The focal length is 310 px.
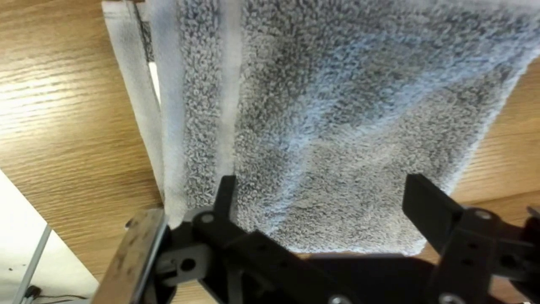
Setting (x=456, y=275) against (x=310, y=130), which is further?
(x=310, y=130)

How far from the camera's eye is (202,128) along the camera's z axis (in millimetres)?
165

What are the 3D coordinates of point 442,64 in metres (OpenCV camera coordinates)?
(0.084, -0.043, 0.152)

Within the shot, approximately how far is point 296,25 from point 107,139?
0.12 metres

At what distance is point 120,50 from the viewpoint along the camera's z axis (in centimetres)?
14.5

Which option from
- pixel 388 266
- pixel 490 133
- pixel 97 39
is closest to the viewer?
pixel 388 266

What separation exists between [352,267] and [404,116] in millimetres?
106

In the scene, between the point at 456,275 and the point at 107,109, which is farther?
the point at 107,109

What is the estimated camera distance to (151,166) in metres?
0.18

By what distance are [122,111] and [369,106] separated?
130 mm

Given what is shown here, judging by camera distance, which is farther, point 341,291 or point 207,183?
point 207,183

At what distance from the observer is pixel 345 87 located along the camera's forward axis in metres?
0.16

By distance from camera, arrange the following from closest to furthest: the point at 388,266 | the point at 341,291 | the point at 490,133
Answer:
1. the point at 341,291
2. the point at 388,266
3. the point at 490,133

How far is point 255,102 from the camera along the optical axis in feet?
0.52

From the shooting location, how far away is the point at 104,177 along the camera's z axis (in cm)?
18.8

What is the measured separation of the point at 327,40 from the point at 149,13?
0.263 feet

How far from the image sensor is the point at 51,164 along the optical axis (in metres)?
0.18

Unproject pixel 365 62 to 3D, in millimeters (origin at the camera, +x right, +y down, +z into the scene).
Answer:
(46, -44, 150)

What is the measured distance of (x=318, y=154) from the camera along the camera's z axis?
0.18 meters

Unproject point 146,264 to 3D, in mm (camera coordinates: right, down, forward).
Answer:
(-36, 32, 89)

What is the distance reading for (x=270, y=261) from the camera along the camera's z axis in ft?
0.28

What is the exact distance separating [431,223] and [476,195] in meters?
0.10
